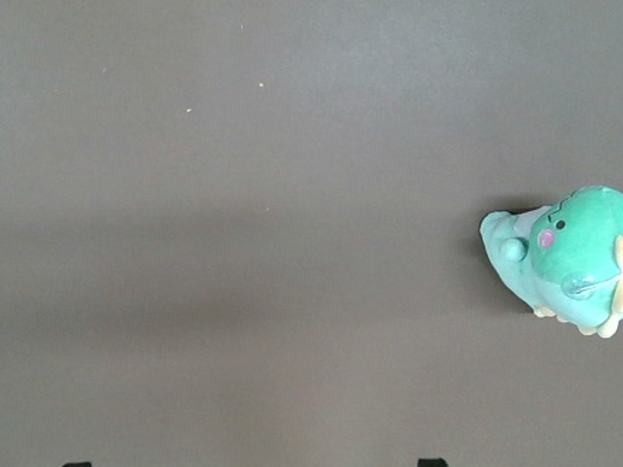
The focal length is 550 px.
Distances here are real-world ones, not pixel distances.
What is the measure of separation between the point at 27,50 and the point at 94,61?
0.235 feet

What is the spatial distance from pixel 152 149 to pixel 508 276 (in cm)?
40.9

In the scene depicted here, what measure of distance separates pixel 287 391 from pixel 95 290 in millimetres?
262

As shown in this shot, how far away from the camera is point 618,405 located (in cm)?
68.4

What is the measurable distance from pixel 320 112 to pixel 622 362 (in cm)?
47.6

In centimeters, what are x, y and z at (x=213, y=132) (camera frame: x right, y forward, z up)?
(-10.8, 60.8, 11.0)

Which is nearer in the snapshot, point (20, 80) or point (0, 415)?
point (20, 80)

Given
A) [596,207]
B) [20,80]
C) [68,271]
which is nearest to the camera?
[596,207]

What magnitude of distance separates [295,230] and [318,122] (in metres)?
0.12

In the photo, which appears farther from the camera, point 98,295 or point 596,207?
point 98,295

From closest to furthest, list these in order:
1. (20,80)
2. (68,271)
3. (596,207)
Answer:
(596,207) → (20,80) → (68,271)

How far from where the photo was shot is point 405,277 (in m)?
0.65

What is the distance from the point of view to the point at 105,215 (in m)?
0.62

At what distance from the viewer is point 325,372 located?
0.67m

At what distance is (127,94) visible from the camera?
1.958ft

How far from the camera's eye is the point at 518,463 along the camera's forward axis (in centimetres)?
69.8

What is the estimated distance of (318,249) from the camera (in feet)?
2.09

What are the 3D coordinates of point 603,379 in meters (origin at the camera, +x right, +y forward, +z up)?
(0.361, 0.677, -0.181)

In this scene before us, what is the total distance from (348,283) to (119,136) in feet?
1.00

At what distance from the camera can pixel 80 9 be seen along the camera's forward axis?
579 mm

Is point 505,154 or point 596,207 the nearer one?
point 596,207

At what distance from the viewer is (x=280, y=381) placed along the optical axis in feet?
2.19

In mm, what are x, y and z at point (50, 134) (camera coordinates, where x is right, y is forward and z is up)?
(-289, 603, 109)
